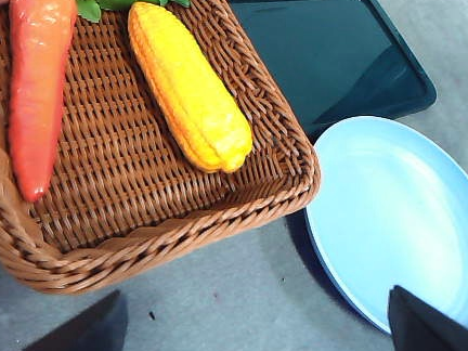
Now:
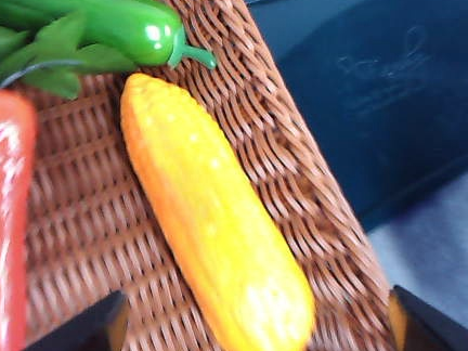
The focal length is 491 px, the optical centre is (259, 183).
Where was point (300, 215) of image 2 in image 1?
[244, 90]
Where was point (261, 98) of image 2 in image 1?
[218, 19]
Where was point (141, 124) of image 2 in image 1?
[140, 20]
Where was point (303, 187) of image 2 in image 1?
[245, 71]
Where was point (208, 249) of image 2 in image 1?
[181, 88]
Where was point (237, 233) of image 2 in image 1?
[201, 80]
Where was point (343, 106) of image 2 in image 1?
[281, 67]
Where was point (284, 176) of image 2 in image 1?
[233, 66]
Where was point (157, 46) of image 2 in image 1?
out of view
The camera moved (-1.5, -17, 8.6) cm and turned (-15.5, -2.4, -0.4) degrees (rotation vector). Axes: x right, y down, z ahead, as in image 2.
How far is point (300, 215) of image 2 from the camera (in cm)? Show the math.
In image 1: (244, 90)
Lens distortion: small
With the camera's turn undone = (244, 90) rotated by (15.5, 2.4, 0.4) degrees = (265, -59)
Shift in y = -59 - 215 = -274 px
Pixels from centre = -59 - 183 = -242 px
Depth = (focal length × move down - pixels from centre × move ahead) / shift = (491 × (-17) - (-242) × 8.6) / (-274) = (-8347 - (-2081.2)) / (-274) = -6265.8 / (-274) = 22.9 cm
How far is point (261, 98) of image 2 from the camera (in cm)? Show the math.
In image 1: (218, 19)
Lens distortion: small
With the camera's turn undone = (218, 19) rotated by (15.5, 2.4, 0.4) degrees = (236, -147)
Shift in y = -147 - 98 = -245 px
Pixels from centre = -147 - 183 = -330 px
Depth = (focal length × move down - pixels from centre × move ahead) / shift = (491 × (-17) - (-330) × 8.6) / (-245) = (-8347 - (-2838)) / (-245) = -5509 / (-245) = 22.5 cm
